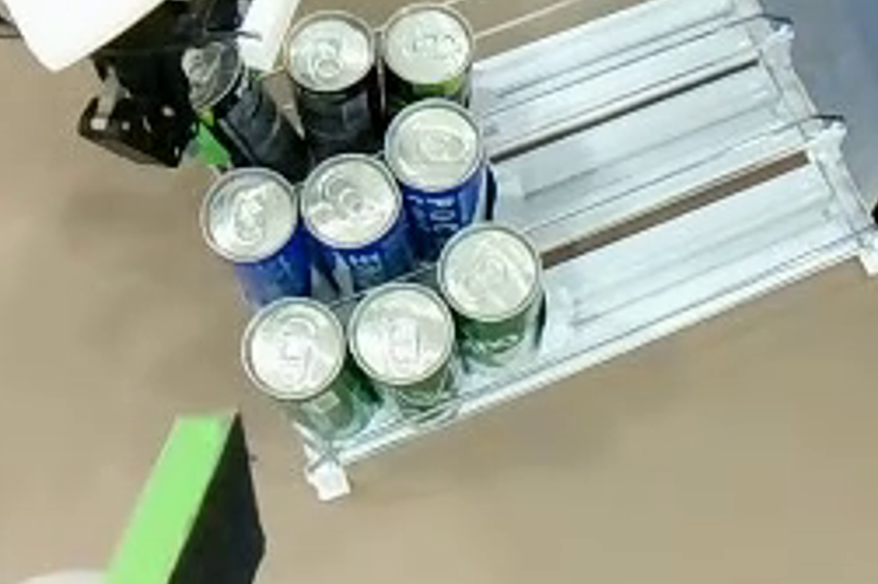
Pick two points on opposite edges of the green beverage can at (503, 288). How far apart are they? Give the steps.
Actual span ≈ 4.8 cm
Edges: (449, 307), (542, 276)
Span in pixels = sqrt((542 - 449)^2 + (307 - 276)^2) = 98 px
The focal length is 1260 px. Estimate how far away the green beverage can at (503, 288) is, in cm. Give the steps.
Depth = focal length * actual span / span in pixels = 1260 * 4.8 / 98 = 61.7 cm
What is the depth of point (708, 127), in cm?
80.0
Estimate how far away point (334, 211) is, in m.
0.630
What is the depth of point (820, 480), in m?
0.713
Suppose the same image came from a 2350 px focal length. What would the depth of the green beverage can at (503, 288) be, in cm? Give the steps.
Depth = focal length * actual span / span in pixels = 2350 * 4.8 / 98 = 115.1 cm
